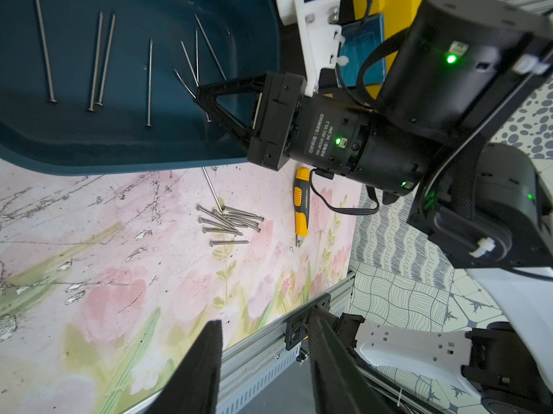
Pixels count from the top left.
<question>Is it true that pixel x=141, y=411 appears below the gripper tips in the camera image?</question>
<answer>Yes.</answer>
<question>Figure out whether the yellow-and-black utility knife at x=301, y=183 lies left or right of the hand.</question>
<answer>Going by the photo, right.</answer>
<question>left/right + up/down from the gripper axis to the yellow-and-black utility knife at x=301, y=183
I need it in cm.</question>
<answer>Move 6.6 centimetres to the right and 7.6 centimetres down.</answer>
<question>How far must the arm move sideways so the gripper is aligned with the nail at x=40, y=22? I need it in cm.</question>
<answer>Roughly 15.7 centimetres to the left.</answer>
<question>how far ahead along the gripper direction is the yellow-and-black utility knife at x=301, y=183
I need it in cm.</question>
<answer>Approx. 33.3 centimetres.</answer>
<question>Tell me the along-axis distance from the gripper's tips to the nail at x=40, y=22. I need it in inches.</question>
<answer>That'd be 5.3 inches.</answer>
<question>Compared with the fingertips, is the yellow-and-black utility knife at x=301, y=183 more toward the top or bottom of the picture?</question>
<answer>The yellow-and-black utility knife at x=301, y=183 is nearer the top of the picture than the fingertips.</answer>
